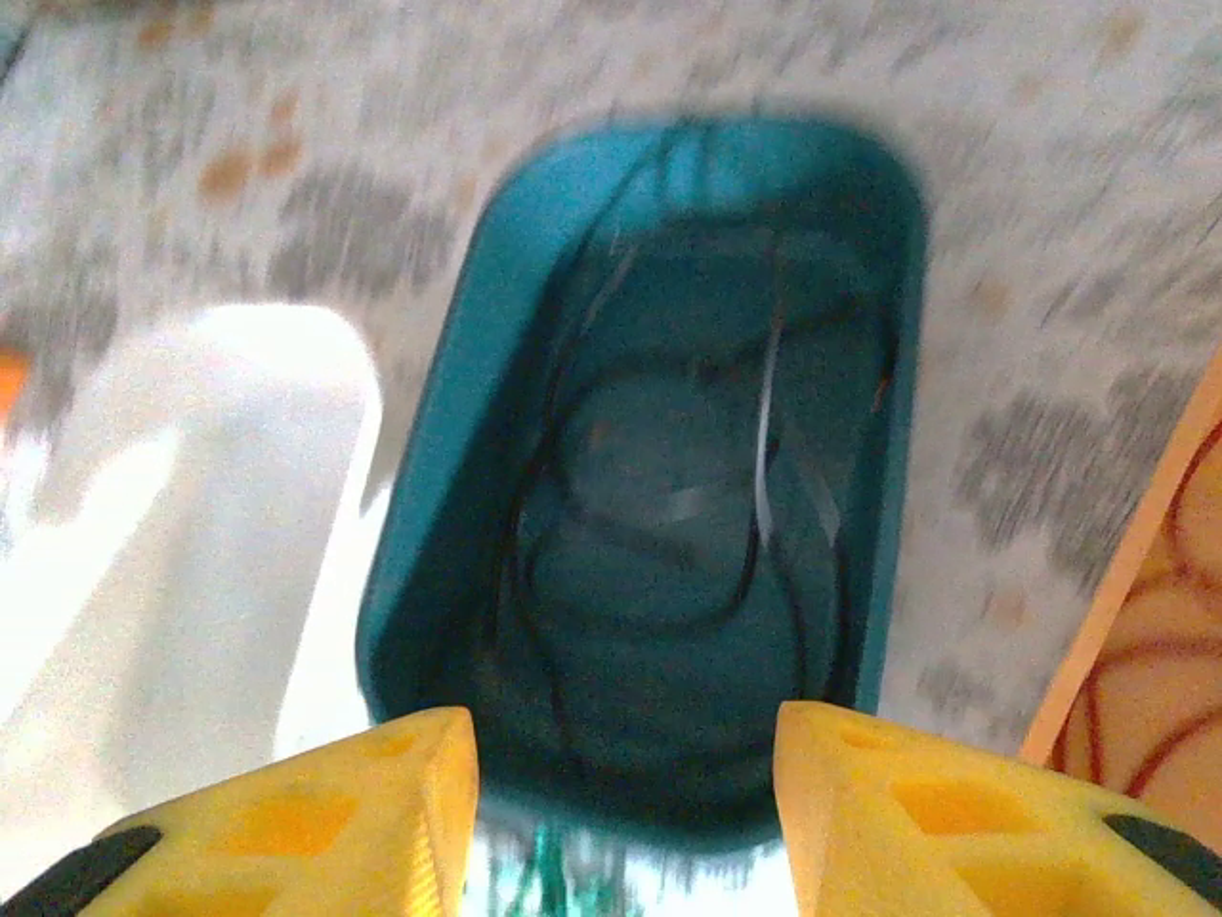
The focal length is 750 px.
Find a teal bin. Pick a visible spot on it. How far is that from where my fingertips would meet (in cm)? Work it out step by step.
Where the fingertips would meet: pixel (626, 742), depth ≈ 9.3 cm
Teal bin: pixel (459, 478), depth ≈ 28.3 cm
Ahead = object depth - fingertip depth = 28.3 - 9.3 = 19.0 cm
Right of the fingertips ≈ -6.1 cm
Down from the fingertips ≈ -2.8 cm
Straight-line distance = sqrt(ahead^2 + right^2 + down^2) = sqrt(19.0^2 + (-6.1)^2 + (-2.8)^2) = 20.2 cm
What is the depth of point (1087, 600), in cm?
24.1
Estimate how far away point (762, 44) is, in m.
0.357
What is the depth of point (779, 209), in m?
0.300
